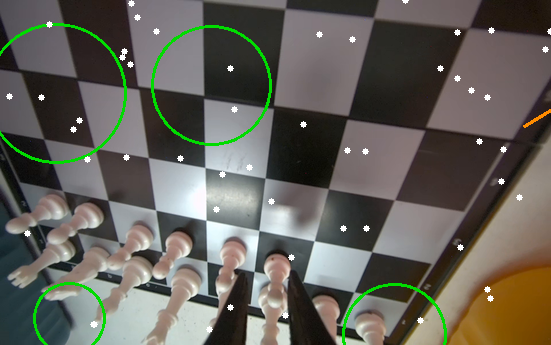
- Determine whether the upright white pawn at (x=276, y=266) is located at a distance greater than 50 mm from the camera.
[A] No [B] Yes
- [B]
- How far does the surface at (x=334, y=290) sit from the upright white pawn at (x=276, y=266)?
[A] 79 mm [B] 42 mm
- [B]
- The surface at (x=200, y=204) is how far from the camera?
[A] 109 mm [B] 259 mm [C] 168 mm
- [A]
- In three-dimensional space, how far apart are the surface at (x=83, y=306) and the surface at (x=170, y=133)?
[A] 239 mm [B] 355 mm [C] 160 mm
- [A]
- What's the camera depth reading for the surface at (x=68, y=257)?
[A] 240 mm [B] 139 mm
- [B]
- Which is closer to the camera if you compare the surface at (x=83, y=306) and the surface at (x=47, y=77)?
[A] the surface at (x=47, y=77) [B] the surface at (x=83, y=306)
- [A]
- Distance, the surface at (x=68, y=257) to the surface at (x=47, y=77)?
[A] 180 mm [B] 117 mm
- [B]
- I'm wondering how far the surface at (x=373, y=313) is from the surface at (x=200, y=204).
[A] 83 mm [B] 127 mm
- [B]
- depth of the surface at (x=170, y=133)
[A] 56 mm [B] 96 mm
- [B]
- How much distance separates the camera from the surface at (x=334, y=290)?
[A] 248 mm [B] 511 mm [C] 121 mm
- [C]
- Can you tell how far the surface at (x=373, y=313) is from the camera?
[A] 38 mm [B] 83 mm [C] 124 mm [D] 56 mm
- [C]
